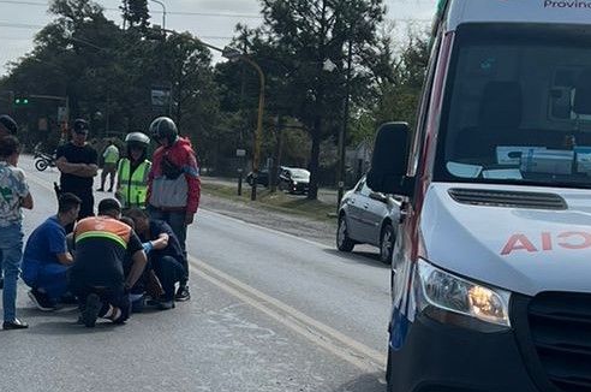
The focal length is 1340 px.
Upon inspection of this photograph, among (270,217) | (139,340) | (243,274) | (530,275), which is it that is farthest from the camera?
(270,217)

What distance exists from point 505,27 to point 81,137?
8620 millimetres

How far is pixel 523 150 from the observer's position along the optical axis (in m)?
6.01

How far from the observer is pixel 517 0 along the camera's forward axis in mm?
6424

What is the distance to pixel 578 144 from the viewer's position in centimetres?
600

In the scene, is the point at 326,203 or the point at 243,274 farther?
the point at 326,203

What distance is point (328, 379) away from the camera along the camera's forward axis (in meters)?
9.62

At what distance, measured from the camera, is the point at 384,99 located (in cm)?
6426

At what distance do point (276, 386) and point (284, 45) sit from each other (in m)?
58.1

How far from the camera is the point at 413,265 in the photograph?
214 inches

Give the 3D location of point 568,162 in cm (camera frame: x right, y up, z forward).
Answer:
(120, 15, 594)

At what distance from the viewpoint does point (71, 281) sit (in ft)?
38.2

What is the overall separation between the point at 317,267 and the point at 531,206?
14.6 meters

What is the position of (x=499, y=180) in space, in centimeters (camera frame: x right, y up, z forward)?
(88, 7, 586)

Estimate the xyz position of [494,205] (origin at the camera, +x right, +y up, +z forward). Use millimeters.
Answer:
(803, -36, 5440)

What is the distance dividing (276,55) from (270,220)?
30.9 m

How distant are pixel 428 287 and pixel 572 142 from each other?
4.41 ft

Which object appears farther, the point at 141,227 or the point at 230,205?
the point at 230,205

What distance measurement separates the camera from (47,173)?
63.0 metres

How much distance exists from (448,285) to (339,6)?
200ft

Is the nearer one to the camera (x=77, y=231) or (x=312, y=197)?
(x=77, y=231)

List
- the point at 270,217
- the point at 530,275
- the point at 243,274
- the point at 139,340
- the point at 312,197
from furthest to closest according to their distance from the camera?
the point at 312,197 → the point at 270,217 → the point at 243,274 → the point at 139,340 → the point at 530,275

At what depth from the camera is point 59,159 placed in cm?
1391
